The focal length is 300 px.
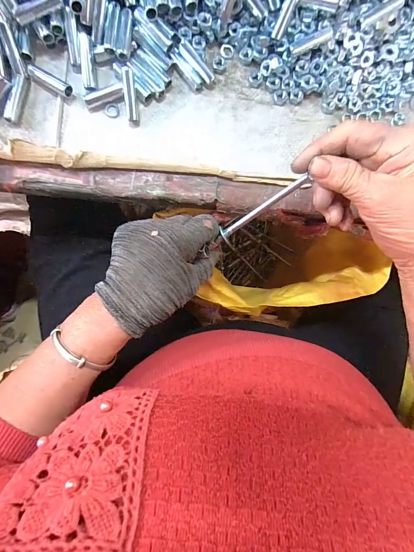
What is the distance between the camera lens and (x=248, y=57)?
0.981 ft

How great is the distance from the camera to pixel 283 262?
65.8 cm

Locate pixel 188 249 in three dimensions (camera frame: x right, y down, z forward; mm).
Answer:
(-16, -23, 252)

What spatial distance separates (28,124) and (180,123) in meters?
0.146

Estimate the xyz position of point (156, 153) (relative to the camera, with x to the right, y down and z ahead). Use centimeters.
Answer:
(-5.0, -12.2, 29.6)

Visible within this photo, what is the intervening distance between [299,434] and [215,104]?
0.305 m

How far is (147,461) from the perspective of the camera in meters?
0.170

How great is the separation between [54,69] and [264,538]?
39.9cm

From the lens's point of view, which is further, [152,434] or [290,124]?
[290,124]

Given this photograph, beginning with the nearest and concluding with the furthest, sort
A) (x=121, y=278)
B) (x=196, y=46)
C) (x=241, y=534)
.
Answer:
(x=241, y=534)
(x=121, y=278)
(x=196, y=46)

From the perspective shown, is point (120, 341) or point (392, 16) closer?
point (120, 341)

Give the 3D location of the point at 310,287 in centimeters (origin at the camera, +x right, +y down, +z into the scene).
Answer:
(13.5, 1.5, 38.8)

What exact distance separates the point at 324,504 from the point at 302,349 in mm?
150

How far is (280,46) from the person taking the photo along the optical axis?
29.2 cm

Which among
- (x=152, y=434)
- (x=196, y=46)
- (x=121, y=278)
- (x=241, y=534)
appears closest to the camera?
(x=241, y=534)

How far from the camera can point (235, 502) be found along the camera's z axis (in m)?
0.157

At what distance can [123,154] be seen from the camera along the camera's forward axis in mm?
290

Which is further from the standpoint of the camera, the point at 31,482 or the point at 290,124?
the point at 290,124

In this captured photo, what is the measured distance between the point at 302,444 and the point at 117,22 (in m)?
0.385

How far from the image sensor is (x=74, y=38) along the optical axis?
274 mm

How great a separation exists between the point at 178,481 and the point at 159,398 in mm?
57

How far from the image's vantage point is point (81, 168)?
292mm

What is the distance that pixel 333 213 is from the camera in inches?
9.66
